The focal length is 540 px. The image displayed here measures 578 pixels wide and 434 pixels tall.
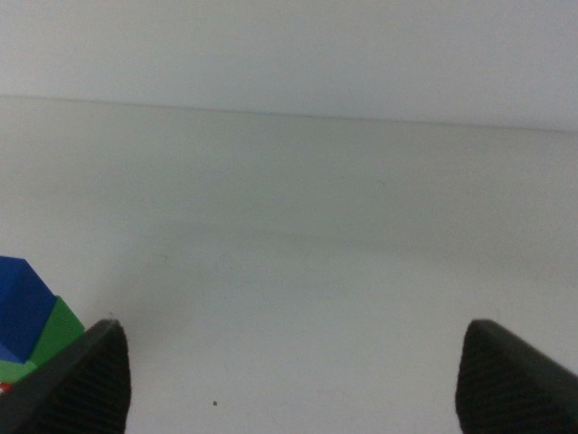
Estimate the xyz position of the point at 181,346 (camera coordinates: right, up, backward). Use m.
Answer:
(-0.093, -0.112, -0.467)

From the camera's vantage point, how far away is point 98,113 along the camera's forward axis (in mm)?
650

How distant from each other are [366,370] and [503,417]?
1.182ft

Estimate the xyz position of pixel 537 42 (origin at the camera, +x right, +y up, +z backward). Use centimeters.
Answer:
(23.4, 16.4, -52.6)

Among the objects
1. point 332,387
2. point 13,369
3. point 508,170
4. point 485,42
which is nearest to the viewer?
point 13,369

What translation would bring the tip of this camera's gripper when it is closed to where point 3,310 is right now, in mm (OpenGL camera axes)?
(-176, -26, -209)

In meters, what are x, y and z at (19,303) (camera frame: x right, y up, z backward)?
(-0.172, -0.055, -0.343)

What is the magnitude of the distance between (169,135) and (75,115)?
12.2 centimetres

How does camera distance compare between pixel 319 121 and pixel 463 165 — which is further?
pixel 319 121

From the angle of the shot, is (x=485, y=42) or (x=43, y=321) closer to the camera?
(x=43, y=321)

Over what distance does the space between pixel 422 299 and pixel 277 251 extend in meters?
0.141

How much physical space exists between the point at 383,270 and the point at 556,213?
0.183 metres

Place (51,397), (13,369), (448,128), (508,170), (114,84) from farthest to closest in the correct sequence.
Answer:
(114,84) > (448,128) > (508,170) > (13,369) > (51,397)

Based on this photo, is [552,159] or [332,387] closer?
[332,387]

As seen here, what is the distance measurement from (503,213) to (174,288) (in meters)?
0.328

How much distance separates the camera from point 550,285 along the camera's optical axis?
0.492 meters

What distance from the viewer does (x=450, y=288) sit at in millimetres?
495

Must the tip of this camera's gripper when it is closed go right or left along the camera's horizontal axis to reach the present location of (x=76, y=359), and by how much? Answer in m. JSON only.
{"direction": "left", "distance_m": 0.038}

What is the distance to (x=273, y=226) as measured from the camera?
550 millimetres

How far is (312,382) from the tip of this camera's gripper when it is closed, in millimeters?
341

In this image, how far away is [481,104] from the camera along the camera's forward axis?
595 millimetres

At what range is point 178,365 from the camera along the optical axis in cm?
45.6

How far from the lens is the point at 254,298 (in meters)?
0.495

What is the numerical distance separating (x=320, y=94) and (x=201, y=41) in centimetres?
14.6

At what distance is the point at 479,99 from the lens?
0.590 metres

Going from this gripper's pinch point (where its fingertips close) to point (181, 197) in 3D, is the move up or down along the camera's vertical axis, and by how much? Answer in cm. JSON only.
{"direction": "up", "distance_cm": 5.3}

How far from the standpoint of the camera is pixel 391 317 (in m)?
0.478
